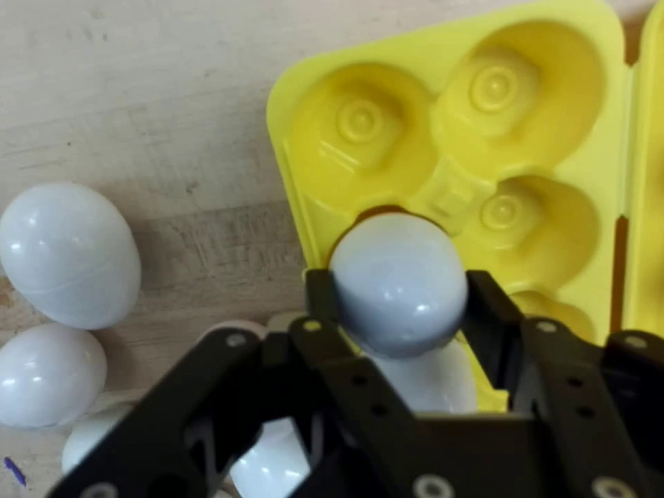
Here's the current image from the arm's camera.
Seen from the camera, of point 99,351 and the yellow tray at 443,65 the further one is point 99,351.
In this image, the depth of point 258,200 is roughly 203 millimeters.
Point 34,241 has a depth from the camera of 171 millimeters.
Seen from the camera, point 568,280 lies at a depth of 185 millimeters.
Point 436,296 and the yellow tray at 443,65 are 67 millimeters apart.
